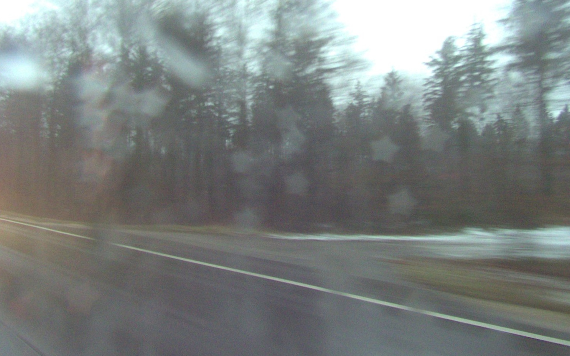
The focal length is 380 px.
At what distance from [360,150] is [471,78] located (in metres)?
8.77

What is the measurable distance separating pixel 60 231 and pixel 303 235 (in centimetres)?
817

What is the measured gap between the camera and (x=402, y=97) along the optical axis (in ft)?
59.7

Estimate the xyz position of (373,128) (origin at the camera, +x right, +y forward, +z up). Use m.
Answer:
(4.67, 20.38, 2.56)

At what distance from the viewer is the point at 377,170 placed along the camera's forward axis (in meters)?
21.3

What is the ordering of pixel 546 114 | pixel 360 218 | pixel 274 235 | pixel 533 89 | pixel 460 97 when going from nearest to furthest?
pixel 546 114
pixel 533 89
pixel 460 97
pixel 274 235
pixel 360 218

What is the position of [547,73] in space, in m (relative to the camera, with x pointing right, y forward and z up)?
(6.11, 9.09, 2.37)

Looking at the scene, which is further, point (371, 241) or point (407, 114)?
point (407, 114)

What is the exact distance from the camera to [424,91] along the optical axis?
18.3 m

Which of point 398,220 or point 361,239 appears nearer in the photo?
point 361,239

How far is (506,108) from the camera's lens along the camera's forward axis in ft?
30.5

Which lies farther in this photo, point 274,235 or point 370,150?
point 370,150

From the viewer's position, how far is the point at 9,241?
30.4ft

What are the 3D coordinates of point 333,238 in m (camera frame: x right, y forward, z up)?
(1.79, 14.12, -2.16)

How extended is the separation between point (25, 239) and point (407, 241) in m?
12.4

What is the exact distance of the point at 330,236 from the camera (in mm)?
14406

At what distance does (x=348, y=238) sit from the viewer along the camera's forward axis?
14.3 metres

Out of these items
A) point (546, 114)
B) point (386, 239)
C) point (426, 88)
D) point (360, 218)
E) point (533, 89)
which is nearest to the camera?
point (546, 114)

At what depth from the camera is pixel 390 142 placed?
2104 cm

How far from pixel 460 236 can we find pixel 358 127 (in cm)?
721

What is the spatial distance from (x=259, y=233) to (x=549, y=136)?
8893mm

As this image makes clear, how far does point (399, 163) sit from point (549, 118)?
1044cm

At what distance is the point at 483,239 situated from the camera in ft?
54.3
